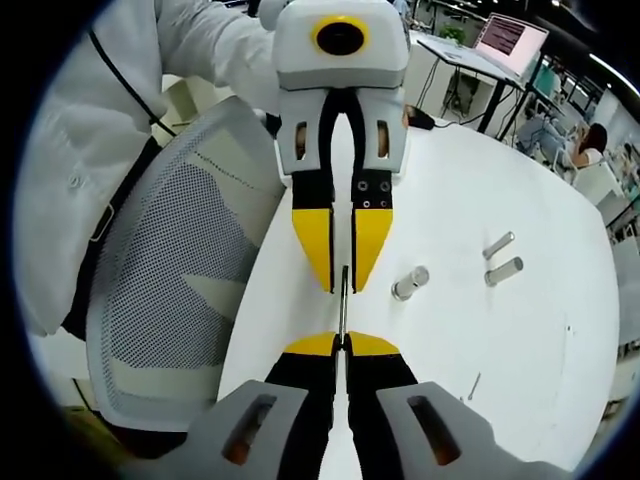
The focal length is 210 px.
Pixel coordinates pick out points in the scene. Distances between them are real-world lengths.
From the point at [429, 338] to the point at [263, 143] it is 34.9 cm.
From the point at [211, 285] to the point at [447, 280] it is 32.4 cm.
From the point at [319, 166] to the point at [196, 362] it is 31.8 cm.
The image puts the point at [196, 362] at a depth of 22.9 cm.
